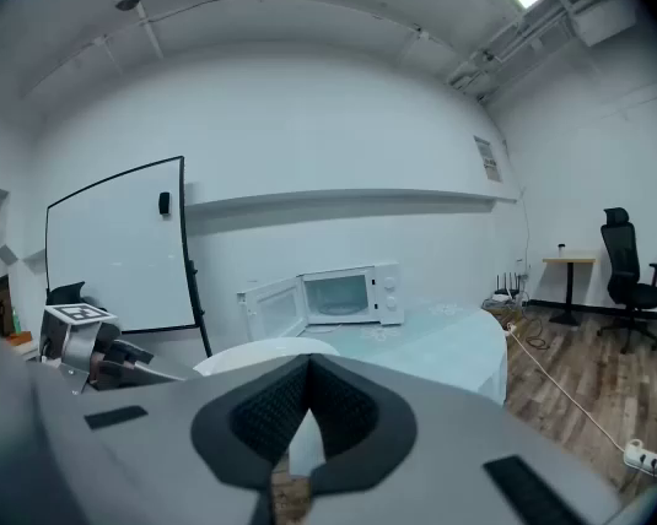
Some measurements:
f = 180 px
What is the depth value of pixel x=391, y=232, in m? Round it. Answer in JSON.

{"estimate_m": 1.42}

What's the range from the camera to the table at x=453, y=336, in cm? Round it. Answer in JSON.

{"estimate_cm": 58}

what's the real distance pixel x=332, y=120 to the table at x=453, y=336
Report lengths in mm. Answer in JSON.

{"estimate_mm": 1456}

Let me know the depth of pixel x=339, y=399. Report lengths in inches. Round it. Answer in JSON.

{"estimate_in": 3}

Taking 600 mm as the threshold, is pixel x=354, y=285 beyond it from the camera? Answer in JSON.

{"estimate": true}

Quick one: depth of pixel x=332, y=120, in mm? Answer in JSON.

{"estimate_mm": 1145}

